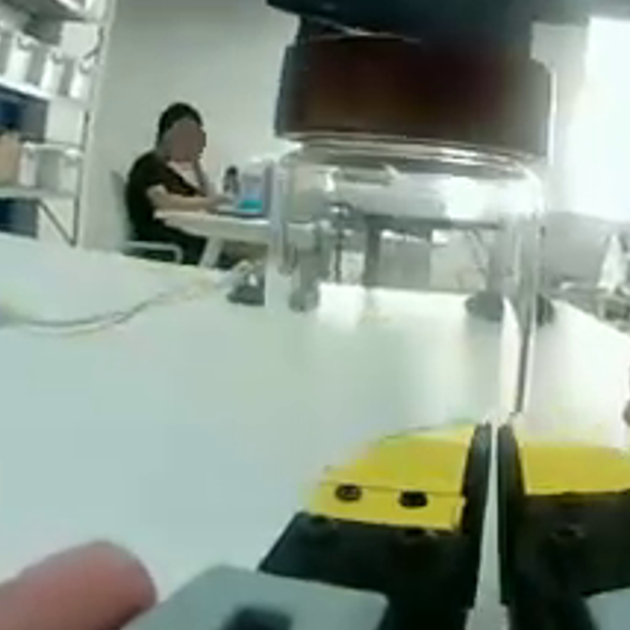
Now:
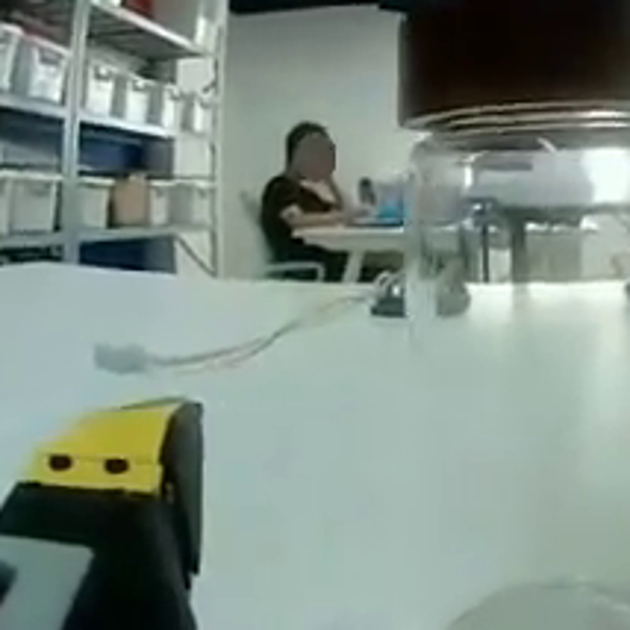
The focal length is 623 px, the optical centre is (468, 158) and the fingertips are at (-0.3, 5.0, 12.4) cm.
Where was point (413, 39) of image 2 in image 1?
[298, 53]
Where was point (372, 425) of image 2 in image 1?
[221, 403]
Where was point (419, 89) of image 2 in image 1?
[297, 103]
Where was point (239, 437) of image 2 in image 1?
[88, 405]
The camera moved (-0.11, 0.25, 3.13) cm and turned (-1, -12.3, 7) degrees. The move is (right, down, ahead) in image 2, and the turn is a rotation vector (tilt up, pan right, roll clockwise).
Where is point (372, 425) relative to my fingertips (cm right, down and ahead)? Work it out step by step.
Match in image 1: (221, 403)
Lens distortion: too large to triangulate
Depth by eye ≈ 35.1 cm
Right of the camera ≈ -5.9 cm
Down from the camera ≈ 16.3 cm
Offset = (right, down, depth) − fingertips = (-5.9, 16.3, 35.1) − (-0.3, 5.0, 12.4) = (-5.6, 11.3, 22.7) cm
Between the fingers? no
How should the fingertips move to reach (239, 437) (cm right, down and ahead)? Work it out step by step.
Match in image 1: (88, 405)
Lens distortion: too large to triangulate
Depth by eye ≈ 31.3 cm
Right of the camera ≈ -13.1 cm
Down from the camera ≈ 16.0 cm
Offset = (right, down, depth) − fingertips = (-13.1, 16.0, 31.3) − (-0.3, 5.0, 12.4) = (-12.8, 11.0, 18.9) cm
Between the fingers? no
